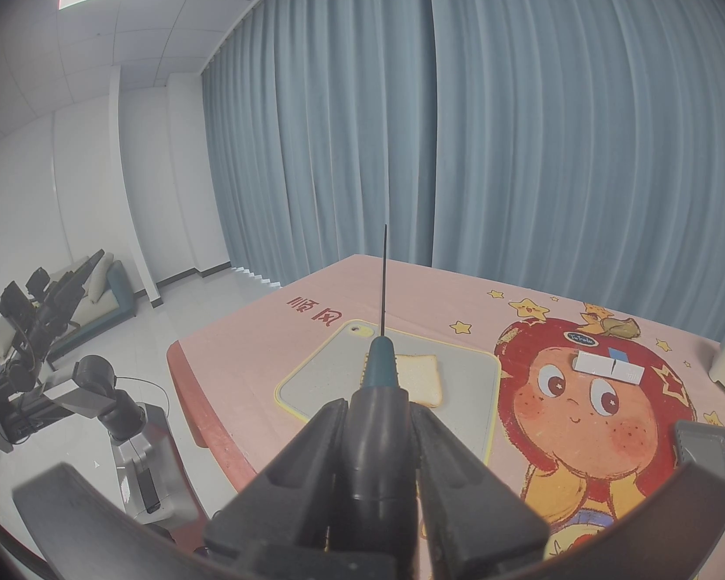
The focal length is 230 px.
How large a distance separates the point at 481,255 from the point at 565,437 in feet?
2.924

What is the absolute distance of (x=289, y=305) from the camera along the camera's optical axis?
47.8cm

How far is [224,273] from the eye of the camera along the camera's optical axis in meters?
2.981

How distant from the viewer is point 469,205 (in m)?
0.896

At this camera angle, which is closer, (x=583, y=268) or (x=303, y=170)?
(x=583, y=268)

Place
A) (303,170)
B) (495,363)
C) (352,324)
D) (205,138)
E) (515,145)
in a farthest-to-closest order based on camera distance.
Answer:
1. (205,138)
2. (303,170)
3. (515,145)
4. (352,324)
5. (495,363)

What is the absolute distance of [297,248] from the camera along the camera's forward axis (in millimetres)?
1794

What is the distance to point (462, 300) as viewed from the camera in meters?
0.440

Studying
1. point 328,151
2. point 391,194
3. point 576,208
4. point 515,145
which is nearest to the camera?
point 576,208

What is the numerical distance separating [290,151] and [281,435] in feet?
5.632

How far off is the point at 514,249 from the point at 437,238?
0.351 m

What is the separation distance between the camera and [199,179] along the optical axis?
2445 mm

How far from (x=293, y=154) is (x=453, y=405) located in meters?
1.694

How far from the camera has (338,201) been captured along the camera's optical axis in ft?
4.437

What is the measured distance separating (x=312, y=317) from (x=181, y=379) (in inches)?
9.88

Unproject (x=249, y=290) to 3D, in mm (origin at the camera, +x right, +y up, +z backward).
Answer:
(-1258, -3, -2405)

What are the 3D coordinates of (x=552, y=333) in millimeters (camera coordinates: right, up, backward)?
(326, -76, -312)

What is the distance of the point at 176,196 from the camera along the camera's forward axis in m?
2.369

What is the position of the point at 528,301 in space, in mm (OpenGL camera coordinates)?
(348, -25, -407)

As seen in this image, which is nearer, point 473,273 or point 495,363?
point 495,363

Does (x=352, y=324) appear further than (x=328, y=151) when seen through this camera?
No

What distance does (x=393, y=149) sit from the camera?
982 millimetres

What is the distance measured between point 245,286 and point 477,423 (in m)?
2.747
